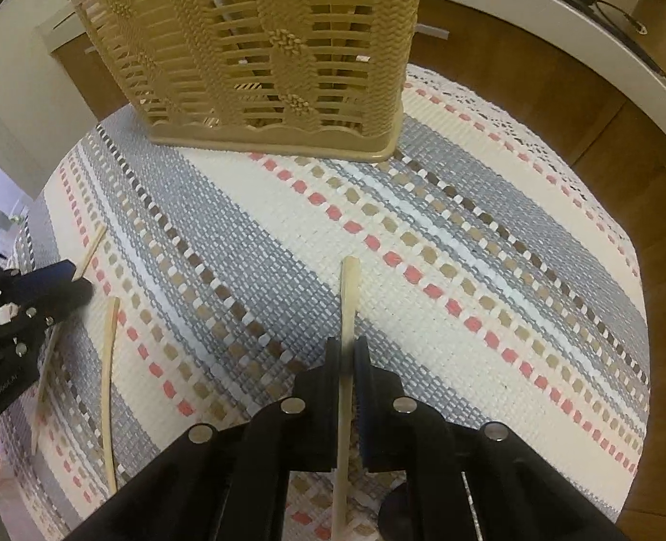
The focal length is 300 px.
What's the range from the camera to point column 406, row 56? 0.101 metres
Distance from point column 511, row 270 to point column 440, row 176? 0.068 metres
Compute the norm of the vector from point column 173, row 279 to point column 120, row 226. 0.066 metres
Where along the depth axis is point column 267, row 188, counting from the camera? 0.159 metres
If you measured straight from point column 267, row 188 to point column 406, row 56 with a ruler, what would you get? 0.101 metres
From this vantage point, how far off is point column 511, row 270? 0.137 metres
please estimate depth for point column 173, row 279 0.144 metres
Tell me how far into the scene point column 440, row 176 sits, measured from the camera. 0.159 metres
